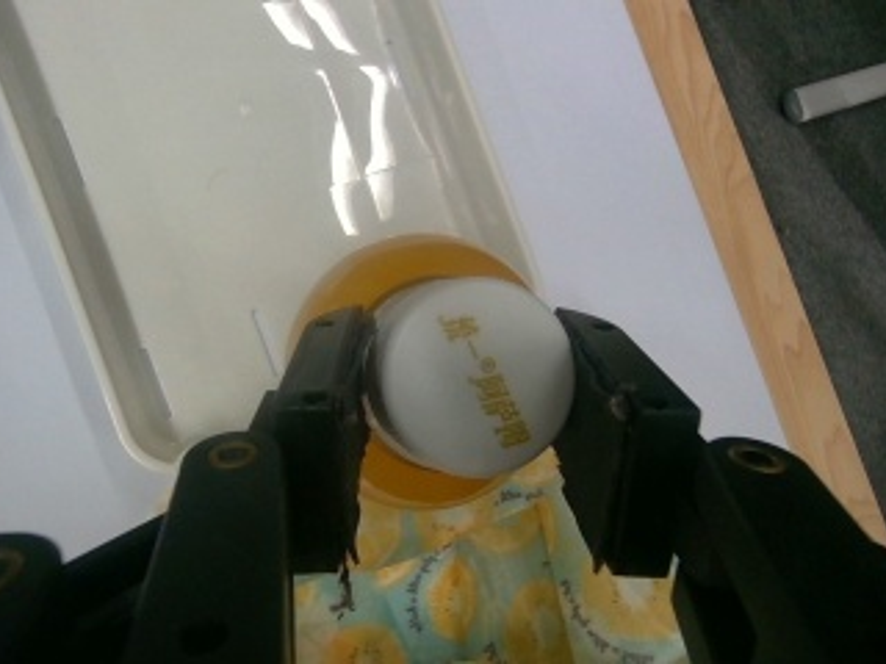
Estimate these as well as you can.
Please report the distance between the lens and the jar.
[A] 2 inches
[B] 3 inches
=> [B]
